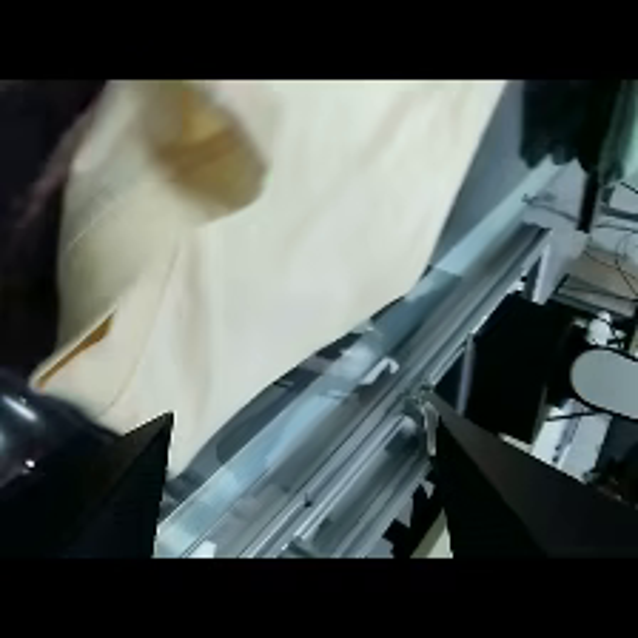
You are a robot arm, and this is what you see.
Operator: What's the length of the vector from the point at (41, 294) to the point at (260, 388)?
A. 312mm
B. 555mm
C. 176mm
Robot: C. 176mm
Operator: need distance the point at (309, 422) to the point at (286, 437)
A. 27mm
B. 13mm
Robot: A. 27mm
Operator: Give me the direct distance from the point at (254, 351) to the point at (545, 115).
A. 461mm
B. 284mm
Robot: A. 461mm
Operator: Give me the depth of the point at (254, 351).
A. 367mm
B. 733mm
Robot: A. 367mm
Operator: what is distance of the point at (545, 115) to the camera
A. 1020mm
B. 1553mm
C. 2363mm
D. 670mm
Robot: D. 670mm
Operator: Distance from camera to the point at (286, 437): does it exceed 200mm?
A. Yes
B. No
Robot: A. Yes
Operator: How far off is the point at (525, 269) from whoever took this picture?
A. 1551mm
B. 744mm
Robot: B. 744mm
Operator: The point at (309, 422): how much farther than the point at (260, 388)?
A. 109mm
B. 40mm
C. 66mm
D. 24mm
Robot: C. 66mm
